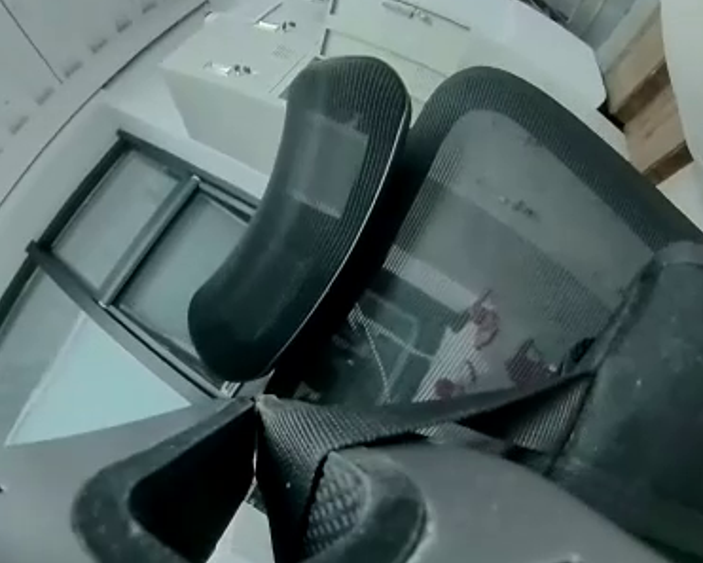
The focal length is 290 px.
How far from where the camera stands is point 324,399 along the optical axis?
0.346 m

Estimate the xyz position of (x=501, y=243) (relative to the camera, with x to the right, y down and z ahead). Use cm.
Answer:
(15.7, -3.7, 30.3)

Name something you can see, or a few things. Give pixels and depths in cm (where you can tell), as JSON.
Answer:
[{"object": "chair", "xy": [520, 230], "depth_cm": 29.9}, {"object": "woven strap", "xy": [427, 423]}]

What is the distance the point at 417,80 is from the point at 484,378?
82.6 cm

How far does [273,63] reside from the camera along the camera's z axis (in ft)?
2.395

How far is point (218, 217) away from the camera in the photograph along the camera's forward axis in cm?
138.8

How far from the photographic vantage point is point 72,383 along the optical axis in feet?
3.325

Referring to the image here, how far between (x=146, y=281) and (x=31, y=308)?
2.897ft

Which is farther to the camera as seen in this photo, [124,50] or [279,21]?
[124,50]

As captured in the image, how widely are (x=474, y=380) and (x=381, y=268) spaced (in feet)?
0.500

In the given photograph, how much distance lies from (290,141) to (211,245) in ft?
4.057

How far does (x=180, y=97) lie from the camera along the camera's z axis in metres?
0.796

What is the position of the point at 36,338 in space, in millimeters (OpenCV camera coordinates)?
(-1755, 393, 1000)

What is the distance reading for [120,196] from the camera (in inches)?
50.98

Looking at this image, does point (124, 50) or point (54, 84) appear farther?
point (124, 50)

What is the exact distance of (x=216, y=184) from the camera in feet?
4.285

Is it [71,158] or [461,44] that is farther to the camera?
[71,158]

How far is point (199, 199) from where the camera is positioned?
1355 mm
